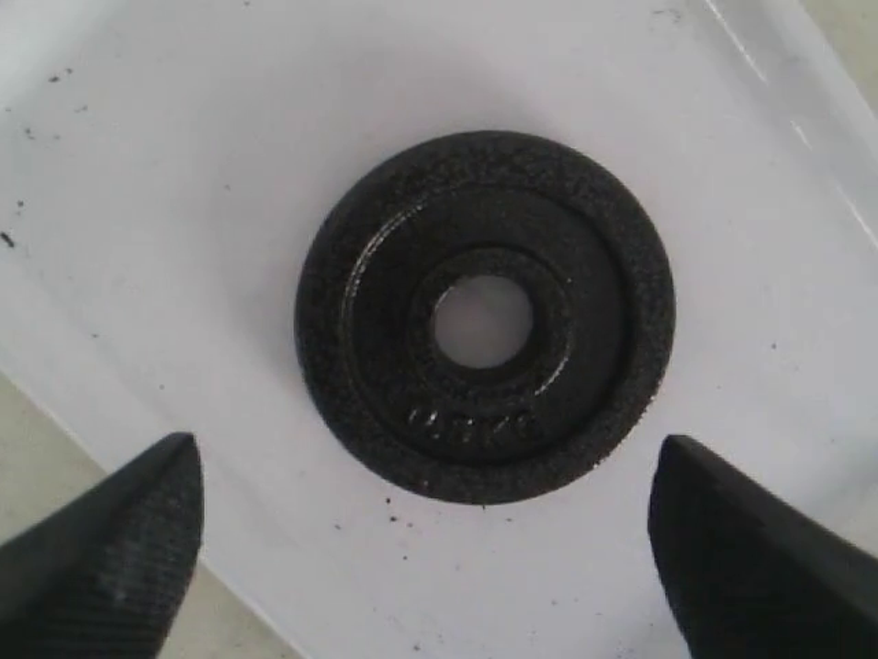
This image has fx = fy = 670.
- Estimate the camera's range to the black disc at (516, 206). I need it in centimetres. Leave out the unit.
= 15.3
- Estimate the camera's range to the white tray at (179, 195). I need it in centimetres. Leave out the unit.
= 16.2
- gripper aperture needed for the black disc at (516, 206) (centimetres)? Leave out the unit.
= 8.8
